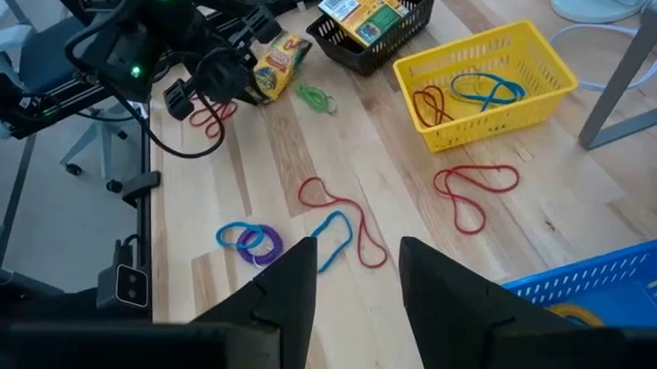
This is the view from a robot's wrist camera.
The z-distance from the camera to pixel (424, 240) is 36 cm.
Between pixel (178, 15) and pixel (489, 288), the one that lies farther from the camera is pixel (178, 15).
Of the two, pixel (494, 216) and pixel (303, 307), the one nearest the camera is pixel (303, 307).
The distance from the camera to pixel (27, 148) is 226 cm.
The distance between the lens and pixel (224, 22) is 65 cm.
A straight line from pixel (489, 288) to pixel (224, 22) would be 69 cm long.
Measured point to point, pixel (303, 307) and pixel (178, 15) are 39 cm apart.
